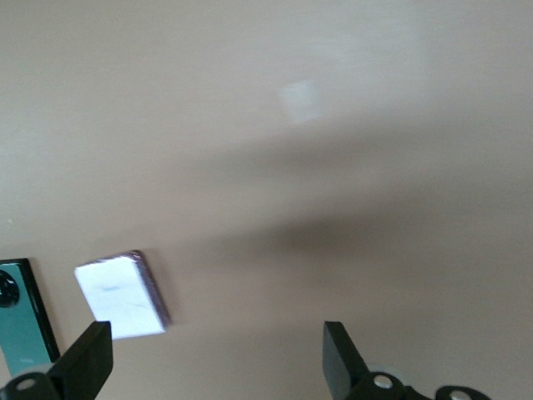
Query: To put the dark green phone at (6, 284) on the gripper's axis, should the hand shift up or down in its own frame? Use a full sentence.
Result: For pointing at the dark green phone at (6, 284), the required vertical shift in the gripper frame is down.
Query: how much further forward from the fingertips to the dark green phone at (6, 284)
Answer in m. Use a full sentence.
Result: Ignoring sideways offset, the dark green phone at (6, 284) is ahead of the fingertips along the gripper's axis by 0.220 m.
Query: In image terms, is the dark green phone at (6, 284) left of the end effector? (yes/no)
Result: yes
